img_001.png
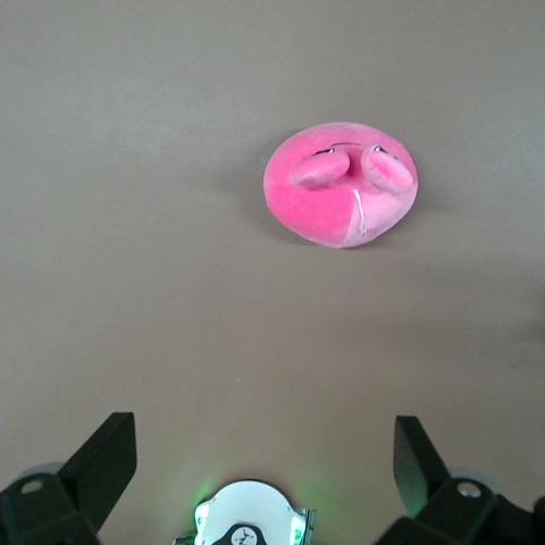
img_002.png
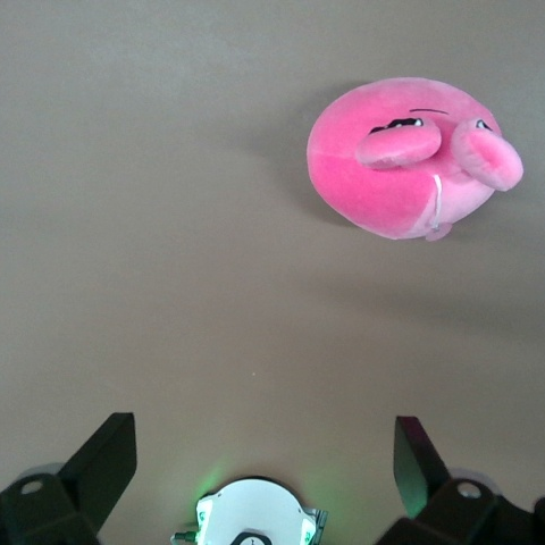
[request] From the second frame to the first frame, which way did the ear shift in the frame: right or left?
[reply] left
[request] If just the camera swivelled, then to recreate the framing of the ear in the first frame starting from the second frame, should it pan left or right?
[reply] right
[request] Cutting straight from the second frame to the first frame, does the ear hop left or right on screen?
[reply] left
